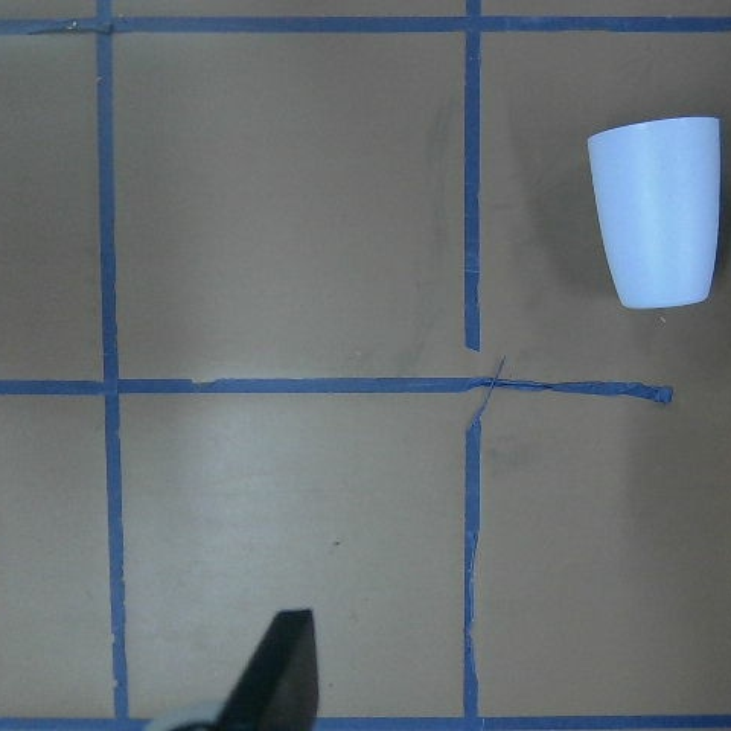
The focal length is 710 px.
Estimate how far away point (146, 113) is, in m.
0.468
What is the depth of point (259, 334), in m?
0.476
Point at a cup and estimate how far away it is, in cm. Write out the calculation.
Location: (655, 168)
Endpoints: (653, 120), (662, 306)
Size in pixels = √((662 - 653)² + (306 - 120)²) = 186 px
Physical size ≈ 10.7 cm
Depth = focal length × physical size / size in pixels = 710 × 10.7 / 186 = 40.8 cm
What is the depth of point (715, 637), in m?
0.487
